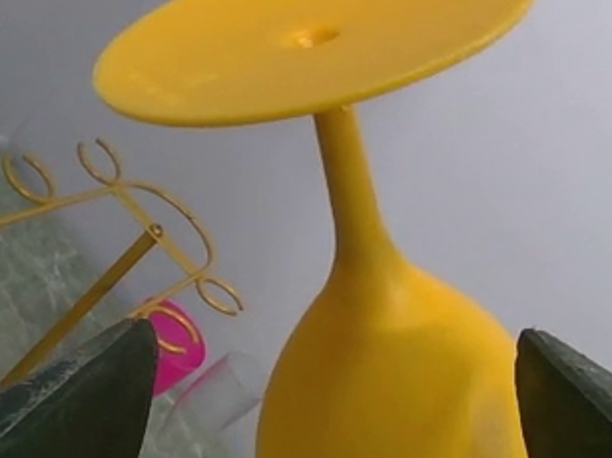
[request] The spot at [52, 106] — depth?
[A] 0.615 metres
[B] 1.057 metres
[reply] [B] 1.057 metres
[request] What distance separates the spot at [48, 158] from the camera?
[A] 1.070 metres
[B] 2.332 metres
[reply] [A] 1.070 metres
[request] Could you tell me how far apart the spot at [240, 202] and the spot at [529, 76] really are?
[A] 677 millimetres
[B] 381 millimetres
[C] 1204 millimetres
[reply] [B] 381 millimetres
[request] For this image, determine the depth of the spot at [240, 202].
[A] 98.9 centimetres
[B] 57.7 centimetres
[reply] [A] 98.9 centimetres
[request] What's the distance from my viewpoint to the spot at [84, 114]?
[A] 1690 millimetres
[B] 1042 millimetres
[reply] [B] 1042 millimetres
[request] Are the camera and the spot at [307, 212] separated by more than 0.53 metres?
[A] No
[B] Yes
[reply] [B] Yes
